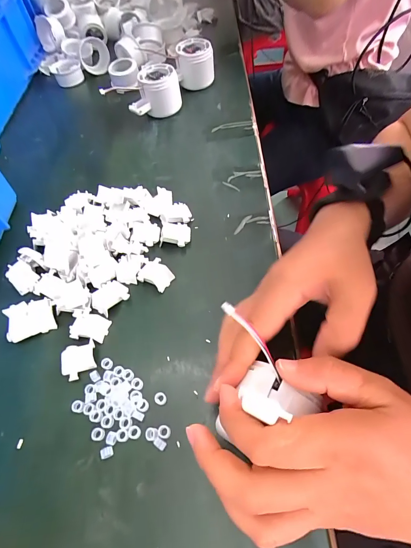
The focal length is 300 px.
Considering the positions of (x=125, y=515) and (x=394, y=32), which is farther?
(x=394, y=32)

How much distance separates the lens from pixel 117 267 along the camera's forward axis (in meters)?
0.306

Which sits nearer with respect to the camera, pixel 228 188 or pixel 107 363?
pixel 107 363

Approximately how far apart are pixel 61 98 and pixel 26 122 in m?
0.095

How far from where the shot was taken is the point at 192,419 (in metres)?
0.233

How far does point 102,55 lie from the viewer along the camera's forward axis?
0.552 meters

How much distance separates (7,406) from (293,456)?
0.770 feet

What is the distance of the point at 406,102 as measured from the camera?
0.639 meters

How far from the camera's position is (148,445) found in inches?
8.85

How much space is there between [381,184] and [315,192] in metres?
0.613

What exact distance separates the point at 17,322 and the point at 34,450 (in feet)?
0.373

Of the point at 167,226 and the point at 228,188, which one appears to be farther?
the point at 228,188

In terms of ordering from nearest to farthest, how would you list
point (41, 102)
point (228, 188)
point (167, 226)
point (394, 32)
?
point (167, 226) → point (228, 188) → point (41, 102) → point (394, 32)

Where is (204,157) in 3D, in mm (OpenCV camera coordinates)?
(-2, -153, 400)

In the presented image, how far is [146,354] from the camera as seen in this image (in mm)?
266

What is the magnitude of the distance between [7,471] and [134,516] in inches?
4.18

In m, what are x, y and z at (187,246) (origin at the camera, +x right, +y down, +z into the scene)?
(-0.019, -0.029, 0.318)

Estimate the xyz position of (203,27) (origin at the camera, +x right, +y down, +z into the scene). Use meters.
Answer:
(-0.003, -0.499, 0.616)

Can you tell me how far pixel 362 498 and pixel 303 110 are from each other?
2.484ft

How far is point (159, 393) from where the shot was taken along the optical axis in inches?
9.57

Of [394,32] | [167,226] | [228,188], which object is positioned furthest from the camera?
[394,32]

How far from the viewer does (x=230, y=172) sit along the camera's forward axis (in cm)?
37.7

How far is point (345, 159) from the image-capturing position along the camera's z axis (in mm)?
230
